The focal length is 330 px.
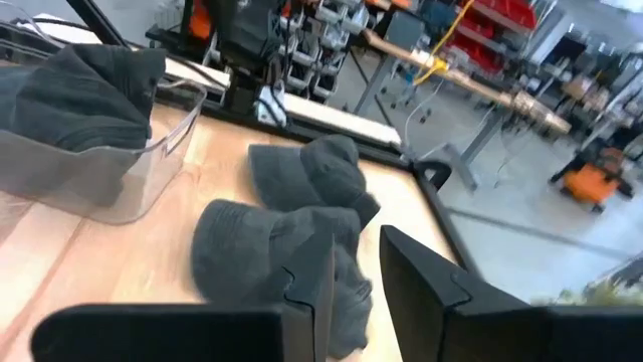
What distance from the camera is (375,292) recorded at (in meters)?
0.398

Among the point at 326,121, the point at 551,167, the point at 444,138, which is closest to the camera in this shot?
the point at 326,121

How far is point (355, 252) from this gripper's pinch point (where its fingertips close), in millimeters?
308

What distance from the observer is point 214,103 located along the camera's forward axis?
54.6 cm

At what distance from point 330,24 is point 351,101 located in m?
1.167

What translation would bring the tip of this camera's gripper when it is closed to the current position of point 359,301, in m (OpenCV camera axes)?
(0.025, 0.099, 0.216)

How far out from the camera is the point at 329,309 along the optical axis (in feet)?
0.275

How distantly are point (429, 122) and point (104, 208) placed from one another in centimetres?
357.0

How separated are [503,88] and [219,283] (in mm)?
2687

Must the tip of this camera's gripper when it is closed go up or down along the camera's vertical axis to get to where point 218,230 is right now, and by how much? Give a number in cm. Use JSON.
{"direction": "down", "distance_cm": 3.0}

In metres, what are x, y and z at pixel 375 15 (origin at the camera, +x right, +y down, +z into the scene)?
(0.342, -1.102, 2.129)

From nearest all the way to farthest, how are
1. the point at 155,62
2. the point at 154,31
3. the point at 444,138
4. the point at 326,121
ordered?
the point at 155,62, the point at 326,121, the point at 154,31, the point at 444,138

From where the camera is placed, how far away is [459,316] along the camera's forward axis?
0.181ft

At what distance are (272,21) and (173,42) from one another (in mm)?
2203

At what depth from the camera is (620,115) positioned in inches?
164.85

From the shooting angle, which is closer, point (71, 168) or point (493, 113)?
point (71, 168)

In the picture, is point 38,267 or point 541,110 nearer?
point 38,267

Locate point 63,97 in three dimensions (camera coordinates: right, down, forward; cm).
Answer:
(-23.8, -7.9, 29.5)

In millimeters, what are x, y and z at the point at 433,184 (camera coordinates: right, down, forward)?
(236, 3, 695)

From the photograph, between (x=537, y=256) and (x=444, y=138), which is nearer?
(x=537, y=256)

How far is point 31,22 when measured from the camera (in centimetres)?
50.7

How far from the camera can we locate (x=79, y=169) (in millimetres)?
292

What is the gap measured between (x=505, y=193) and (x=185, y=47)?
116.04 inches

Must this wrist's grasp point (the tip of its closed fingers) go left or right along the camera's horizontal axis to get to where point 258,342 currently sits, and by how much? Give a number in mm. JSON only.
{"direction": "left", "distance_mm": 18}

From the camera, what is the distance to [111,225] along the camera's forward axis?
12.89 inches

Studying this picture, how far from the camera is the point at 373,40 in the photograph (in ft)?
6.508

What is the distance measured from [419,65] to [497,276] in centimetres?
140.9
